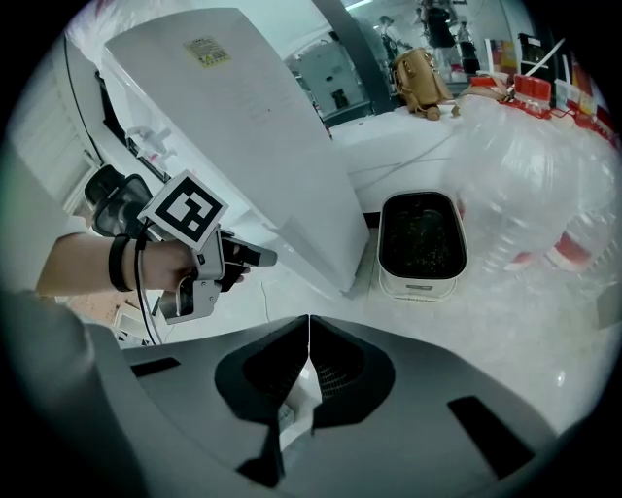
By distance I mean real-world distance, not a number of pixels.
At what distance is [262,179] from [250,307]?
2.372 ft

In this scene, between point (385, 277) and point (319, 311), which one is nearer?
point (385, 277)

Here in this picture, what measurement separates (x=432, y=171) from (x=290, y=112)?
1.321ft

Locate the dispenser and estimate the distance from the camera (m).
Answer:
(254,127), 0.184 m

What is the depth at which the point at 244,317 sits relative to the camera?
0.706 metres

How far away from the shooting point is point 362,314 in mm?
460

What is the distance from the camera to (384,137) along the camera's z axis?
33.2cm

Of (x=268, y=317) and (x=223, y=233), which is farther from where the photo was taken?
(x=268, y=317)

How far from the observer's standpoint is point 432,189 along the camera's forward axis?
0.345 meters

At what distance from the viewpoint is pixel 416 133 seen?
0.282 meters

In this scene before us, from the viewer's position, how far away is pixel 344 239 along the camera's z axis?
1.450 feet

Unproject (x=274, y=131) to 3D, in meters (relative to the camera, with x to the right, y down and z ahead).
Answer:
(-0.066, -0.194, 0.210)

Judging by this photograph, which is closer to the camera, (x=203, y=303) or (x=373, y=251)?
(x=203, y=303)

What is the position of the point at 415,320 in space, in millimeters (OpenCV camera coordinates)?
(307, 224, 362)

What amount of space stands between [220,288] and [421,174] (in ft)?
1.771

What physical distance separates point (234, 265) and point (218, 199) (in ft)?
0.296

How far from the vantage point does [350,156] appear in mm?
413

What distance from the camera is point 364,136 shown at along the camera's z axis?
375 mm
